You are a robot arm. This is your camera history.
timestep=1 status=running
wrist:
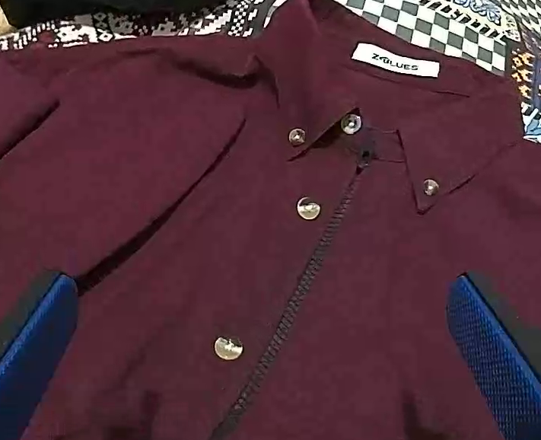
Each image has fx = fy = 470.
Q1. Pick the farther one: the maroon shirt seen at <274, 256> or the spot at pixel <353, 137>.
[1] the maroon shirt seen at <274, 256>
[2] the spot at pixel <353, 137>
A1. [2]

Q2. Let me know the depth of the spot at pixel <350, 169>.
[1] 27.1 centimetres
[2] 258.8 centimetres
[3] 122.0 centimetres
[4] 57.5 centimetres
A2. [1]

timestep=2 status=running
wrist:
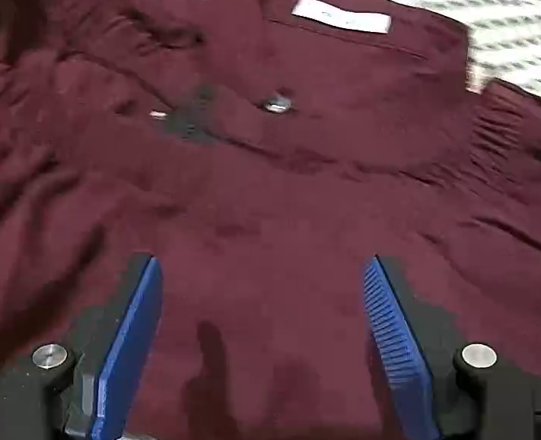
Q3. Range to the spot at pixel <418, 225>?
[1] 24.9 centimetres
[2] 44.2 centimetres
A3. [1]

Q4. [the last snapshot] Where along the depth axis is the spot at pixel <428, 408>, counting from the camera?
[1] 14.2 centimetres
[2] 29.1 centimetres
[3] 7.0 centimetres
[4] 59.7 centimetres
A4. [3]

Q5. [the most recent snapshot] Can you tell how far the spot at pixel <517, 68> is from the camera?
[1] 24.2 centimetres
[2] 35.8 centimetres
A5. [2]

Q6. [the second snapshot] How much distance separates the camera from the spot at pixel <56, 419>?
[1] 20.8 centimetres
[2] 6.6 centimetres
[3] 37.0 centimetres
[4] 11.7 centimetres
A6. [2]

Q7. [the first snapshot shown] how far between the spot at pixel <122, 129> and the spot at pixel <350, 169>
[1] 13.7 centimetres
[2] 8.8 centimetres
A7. [1]

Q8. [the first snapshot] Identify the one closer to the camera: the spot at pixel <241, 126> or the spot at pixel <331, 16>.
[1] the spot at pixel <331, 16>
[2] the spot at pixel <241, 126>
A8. [2]

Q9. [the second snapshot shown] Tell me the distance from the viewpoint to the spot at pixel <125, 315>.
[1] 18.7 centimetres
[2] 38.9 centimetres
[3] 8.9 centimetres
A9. [3]

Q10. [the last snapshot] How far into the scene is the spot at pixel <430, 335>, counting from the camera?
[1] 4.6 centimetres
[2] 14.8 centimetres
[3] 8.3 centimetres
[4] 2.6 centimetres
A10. [3]

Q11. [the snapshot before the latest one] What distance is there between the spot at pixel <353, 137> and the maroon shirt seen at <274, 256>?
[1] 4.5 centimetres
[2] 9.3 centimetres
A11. [2]

